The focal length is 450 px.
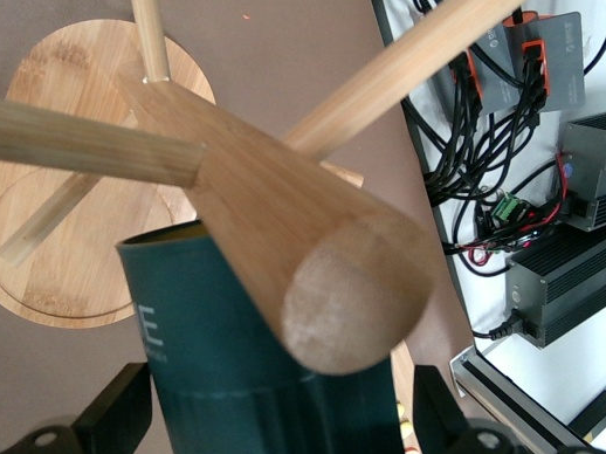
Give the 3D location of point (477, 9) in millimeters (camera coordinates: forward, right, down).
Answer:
(79, 31, -39)

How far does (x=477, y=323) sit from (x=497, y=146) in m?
0.255

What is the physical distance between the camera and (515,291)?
574 mm

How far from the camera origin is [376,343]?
0.064 metres

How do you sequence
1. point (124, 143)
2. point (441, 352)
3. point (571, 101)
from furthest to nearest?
point (441, 352) > point (571, 101) > point (124, 143)

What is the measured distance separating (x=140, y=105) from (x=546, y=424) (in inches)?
20.68

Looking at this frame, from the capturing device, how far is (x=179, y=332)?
106 mm

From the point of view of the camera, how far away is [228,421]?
104 mm

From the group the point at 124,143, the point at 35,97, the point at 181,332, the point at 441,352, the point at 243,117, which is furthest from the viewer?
the point at 441,352

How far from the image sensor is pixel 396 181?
0.431 m

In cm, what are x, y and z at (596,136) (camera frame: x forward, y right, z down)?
(48.4, 32.0, -9.9)

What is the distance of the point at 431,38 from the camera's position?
0.082 meters

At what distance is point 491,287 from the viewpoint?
22.62 inches

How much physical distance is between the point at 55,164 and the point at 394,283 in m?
0.060

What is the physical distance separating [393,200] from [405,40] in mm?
361

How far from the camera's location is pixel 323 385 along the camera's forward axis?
10.1cm

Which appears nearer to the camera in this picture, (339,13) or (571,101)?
(339,13)

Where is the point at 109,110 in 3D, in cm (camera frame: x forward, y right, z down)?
(29.3, -12.5, -7.5)

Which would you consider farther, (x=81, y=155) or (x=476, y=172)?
(x=476, y=172)

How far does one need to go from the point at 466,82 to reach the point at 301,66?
13.9 centimetres

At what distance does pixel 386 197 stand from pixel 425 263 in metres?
0.378

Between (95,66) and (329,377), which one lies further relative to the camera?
(95,66)

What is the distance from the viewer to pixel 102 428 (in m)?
0.119
